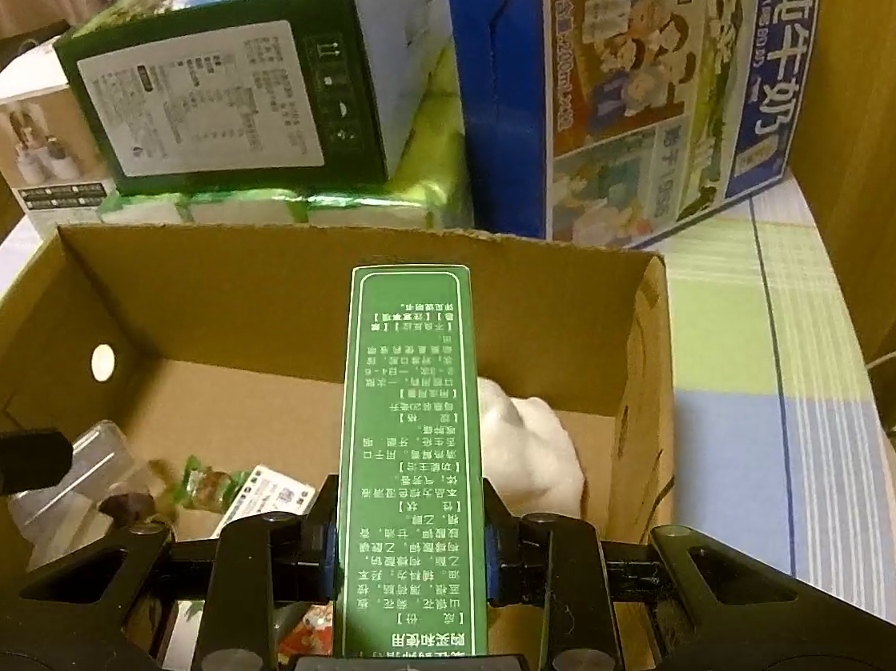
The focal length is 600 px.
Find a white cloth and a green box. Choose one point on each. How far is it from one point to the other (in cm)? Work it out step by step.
White cloth: at (536, 449), depth ≈ 29.0 cm
Green box: at (408, 449), depth ≈ 11.5 cm
Offset in the image plane ≈ 7.1 cm
Depth offset = 29.0 − 11.5 = 17.5 cm
Total distance = √(offset in the image plane² + depth offset²) = √(7.1² + 17.5²) = 18.9 cm
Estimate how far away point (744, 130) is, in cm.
38.1
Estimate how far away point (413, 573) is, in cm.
10.2
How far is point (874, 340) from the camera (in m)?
0.63
